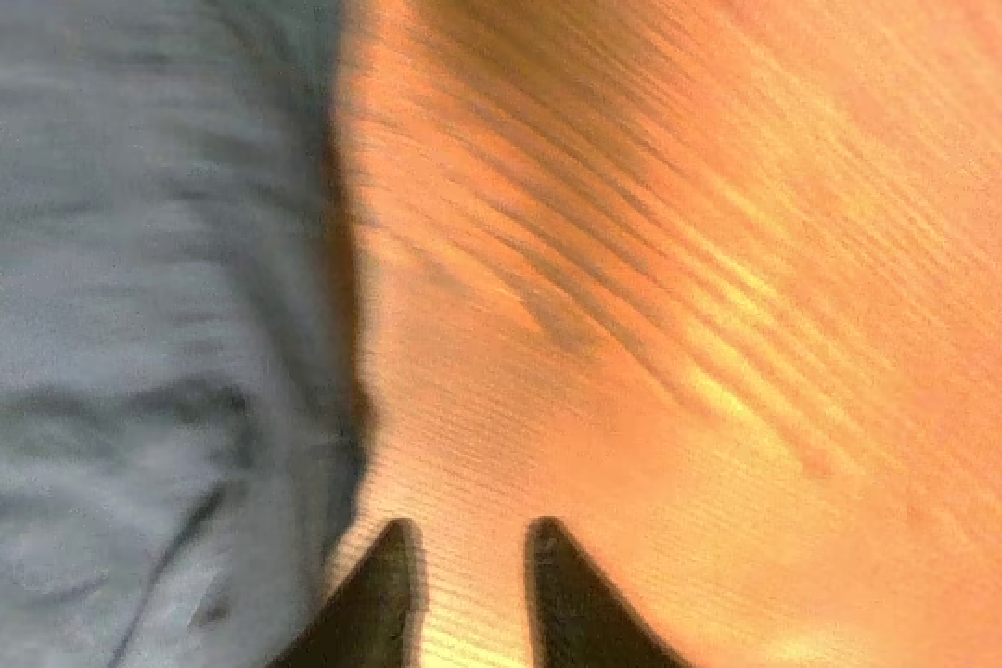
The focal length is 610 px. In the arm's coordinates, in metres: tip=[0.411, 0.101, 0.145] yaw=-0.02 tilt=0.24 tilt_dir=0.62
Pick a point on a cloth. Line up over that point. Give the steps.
Cloth: pixel (121, 461)
Where the gripper would land: (396, 301)
Error right in the picture ≈ -0.109 m
Error up in the picture ≈ -0.057 m
Picture right, in the arm's axes = (cos(yaw), sin(yaw)) = (cos(-0.02), sin(-0.02)) = (1.000, -0.020)
Picture up, in the arm's axes = (-sin(yaw), cos(yaw)) = (0.020, 1.000)
Move = error right · picture right + error up · picture up = -0.109 · (1.000, -0.020) + (-0.057) · (0.020, 1.000) = (-0.110, -0.055) m
Target = tip + move = (0.411, 0.101) + (-0.110, -0.055) = (0.301, 0.046) m
Distance to move = √((-0.110)² + (-0.055)²) = 0.123 m
Lined up before the move (within 0.02 m)? 0.123 ≥ 0.02, so no
